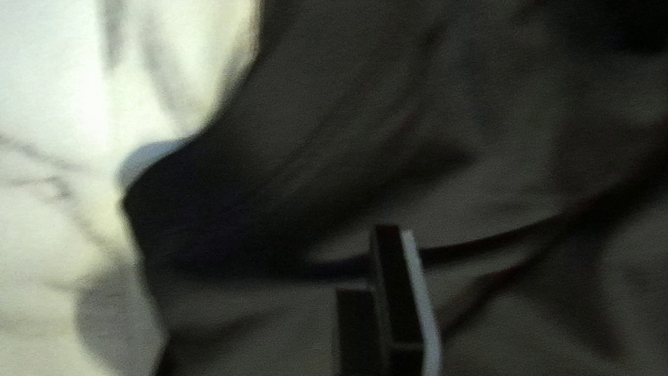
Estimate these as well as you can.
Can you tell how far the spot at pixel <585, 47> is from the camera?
Approximately 191 mm.

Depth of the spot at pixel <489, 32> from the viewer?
The spot at pixel <489, 32> sits about 196 mm away.

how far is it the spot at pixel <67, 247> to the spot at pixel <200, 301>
It's about 91 mm.

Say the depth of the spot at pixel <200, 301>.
Estimated at 232 mm.

